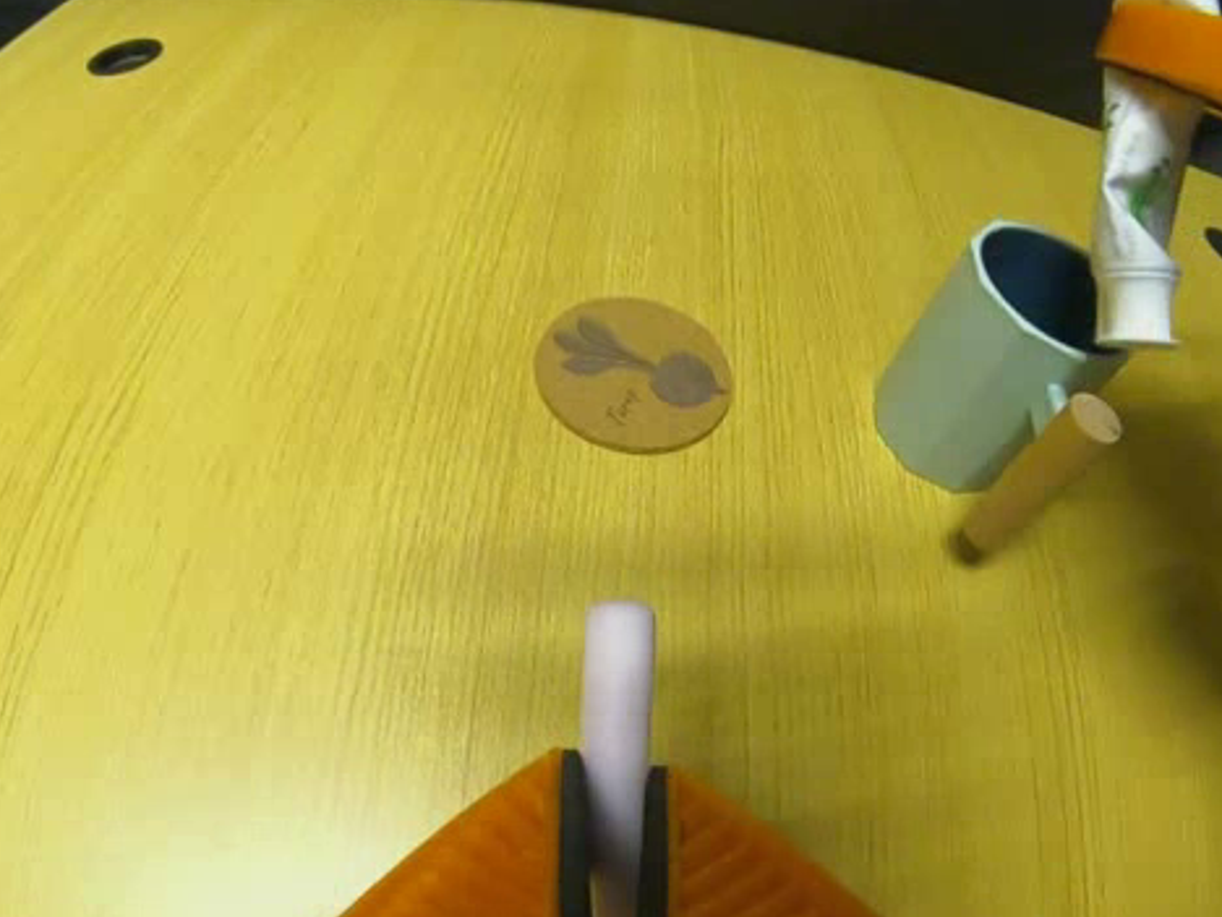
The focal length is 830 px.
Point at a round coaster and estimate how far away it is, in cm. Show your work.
Pixel: (633, 374)
Edges: (536, 376), (732, 376)
Apparent size = 732 - 536 = 196 px
Actual size ≈ 8.9 cm
Distance from the camera = focal length × actual size / apparent size = 830 × 8.9 / 196 = 37.7 cm
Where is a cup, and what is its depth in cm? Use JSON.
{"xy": [993, 367], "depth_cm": 29.8}
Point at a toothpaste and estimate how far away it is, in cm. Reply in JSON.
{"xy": [1155, 113], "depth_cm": 21.2}
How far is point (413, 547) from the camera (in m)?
0.30
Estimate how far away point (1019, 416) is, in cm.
30.5
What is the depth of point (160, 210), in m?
0.37
